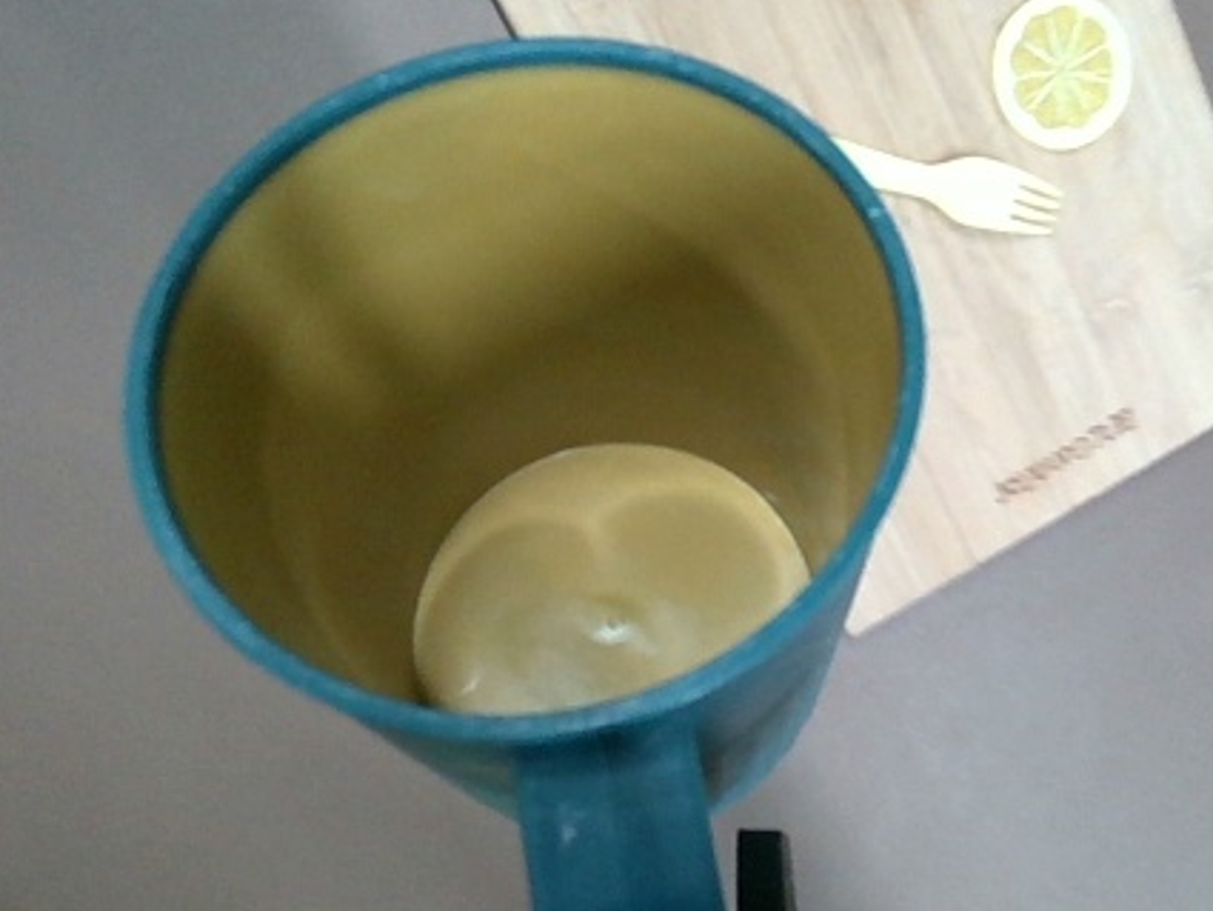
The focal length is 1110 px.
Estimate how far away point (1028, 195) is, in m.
0.445
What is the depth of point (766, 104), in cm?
11.9
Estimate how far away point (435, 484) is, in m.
0.183
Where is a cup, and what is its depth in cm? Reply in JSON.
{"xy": [512, 261], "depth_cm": 15.1}
